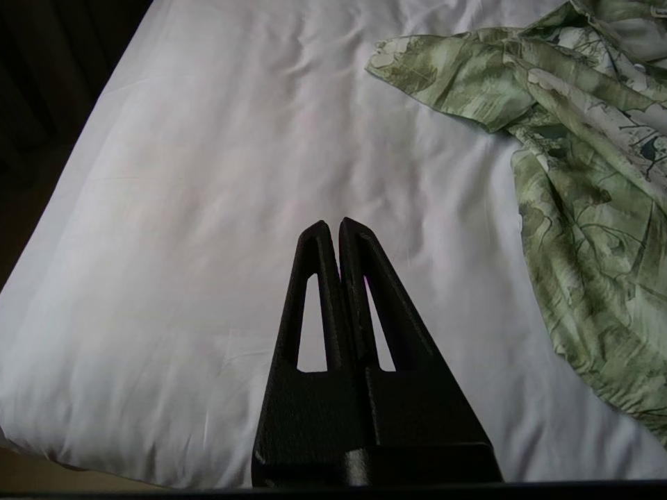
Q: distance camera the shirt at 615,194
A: 15.0 in
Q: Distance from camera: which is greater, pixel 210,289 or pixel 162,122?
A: Pixel 162,122
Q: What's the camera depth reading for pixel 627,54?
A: 20.4 in
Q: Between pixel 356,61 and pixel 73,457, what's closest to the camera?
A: Pixel 73,457
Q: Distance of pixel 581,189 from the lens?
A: 14.9 in
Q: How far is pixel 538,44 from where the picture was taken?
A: 18.9 in
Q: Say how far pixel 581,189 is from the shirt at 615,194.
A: 1.1 in
